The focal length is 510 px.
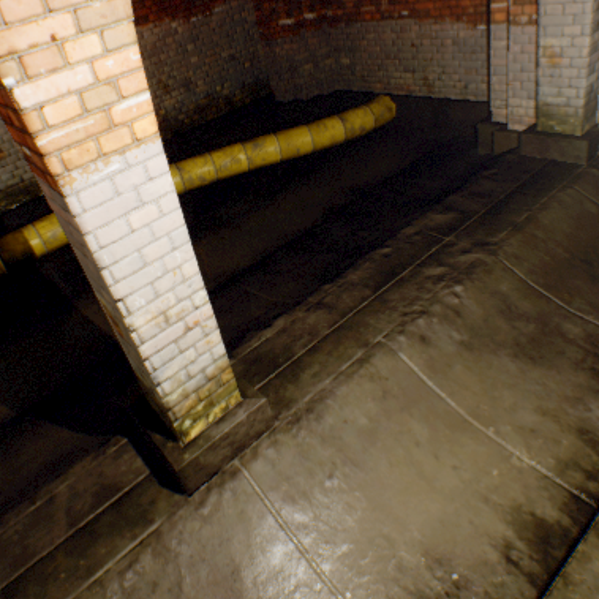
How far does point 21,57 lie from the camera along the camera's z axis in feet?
5.11

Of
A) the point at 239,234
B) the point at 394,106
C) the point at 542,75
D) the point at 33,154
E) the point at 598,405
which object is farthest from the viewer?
the point at 394,106

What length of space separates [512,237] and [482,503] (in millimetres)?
2123

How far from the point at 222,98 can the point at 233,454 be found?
6244mm

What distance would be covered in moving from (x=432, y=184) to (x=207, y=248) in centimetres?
269

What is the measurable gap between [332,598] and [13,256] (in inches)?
188

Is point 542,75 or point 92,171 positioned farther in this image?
point 542,75

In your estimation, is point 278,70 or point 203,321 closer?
point 203,321

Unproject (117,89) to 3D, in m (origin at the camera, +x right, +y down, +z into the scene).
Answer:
(-0.72, -0.83, 1.84)

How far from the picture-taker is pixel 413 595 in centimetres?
273

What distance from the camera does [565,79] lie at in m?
4.65

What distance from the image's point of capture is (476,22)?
583 centimetres

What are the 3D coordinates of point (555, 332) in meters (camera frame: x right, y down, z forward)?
(1.74, 0.19, 3.77)

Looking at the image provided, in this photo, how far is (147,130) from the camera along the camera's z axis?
200 cm

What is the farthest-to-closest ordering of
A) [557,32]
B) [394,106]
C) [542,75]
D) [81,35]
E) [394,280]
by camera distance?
[394,106] > [542,75] > [557,32] > [394,280] > [81,35]

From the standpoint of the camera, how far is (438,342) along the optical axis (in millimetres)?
3621

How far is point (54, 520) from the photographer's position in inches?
115

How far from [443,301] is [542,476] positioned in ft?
4.00

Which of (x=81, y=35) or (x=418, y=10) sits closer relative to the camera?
(x=81, y=35)

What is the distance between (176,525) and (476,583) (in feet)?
4.88

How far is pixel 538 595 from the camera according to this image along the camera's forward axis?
8.89 ft

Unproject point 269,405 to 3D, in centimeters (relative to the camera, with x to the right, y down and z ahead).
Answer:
(-20, 59, 309)

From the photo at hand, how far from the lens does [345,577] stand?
2786 millimetres
